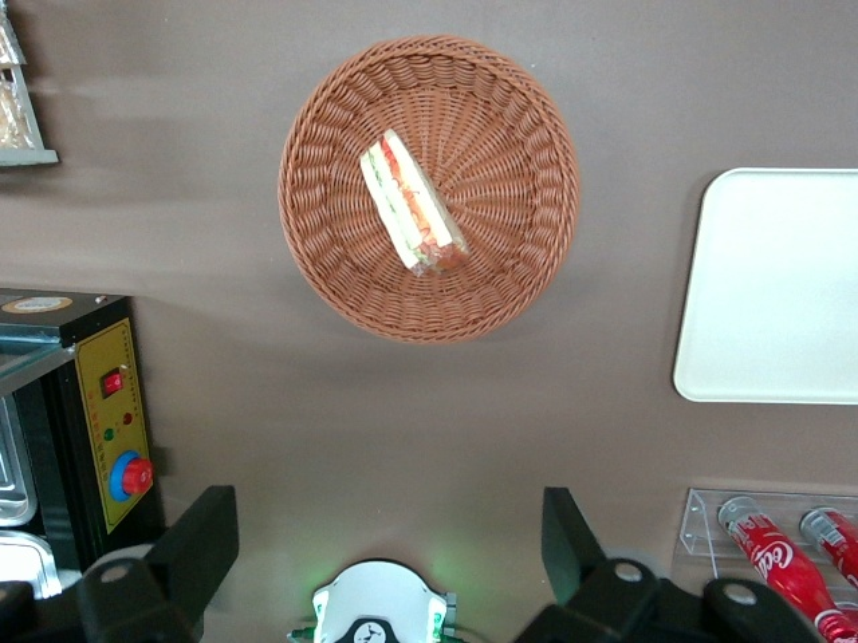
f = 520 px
How should I move, left or right, to get my gripper in line with the basket located at 484,130? Answer: Right.
In the approach direction, what's the distance between the fingertips and the sandwich located at 424,233? In centimetres, please. No need to be exact. Answer: 31 cm.
Am I supposed to move up or down in my camera frame to point at the sandwich located at 424,233? Answer: Up.
Would a 80 cm advance of the TCP along its approach vector fall short of the basket located at 484,130? Answer yes or no. Answer: No.
Check the wrist cam and decide if the hand goes up or down to aim at the basket located at 484,130. Answer: Up.
